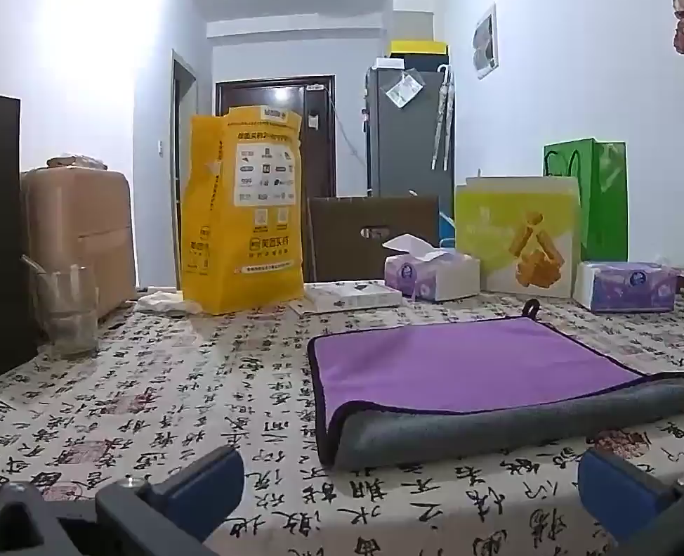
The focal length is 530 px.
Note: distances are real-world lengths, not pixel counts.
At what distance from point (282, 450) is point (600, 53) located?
5.248ft

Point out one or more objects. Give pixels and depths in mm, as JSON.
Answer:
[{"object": "yellow bag", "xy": [244, 209], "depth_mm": 763}, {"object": "table", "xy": [86, 389], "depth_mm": 468}, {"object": "towel", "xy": [472, 375], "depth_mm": 451}]

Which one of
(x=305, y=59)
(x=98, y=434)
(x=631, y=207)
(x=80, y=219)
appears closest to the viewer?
(x=98, y=434)

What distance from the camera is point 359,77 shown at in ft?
16.337

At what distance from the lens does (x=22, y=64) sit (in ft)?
9.003

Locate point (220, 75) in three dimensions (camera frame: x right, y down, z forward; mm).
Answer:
(-1279, -2060, 4991)

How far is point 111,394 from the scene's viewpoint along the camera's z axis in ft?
1.485

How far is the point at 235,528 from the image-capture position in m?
0.249

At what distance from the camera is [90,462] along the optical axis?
318mm

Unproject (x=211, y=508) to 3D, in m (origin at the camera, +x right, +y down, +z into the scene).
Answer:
(-0.031, 0.051, 0.109)

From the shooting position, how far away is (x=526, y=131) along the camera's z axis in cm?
211.6

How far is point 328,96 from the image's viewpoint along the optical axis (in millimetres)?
5047

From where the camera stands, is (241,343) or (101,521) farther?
(241,343)

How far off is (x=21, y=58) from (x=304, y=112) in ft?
9.586

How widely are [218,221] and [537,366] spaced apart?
0.509 meters

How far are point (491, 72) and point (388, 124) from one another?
3.305ft

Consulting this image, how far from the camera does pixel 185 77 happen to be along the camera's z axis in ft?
13.607

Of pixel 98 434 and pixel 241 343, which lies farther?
pixel 241 343
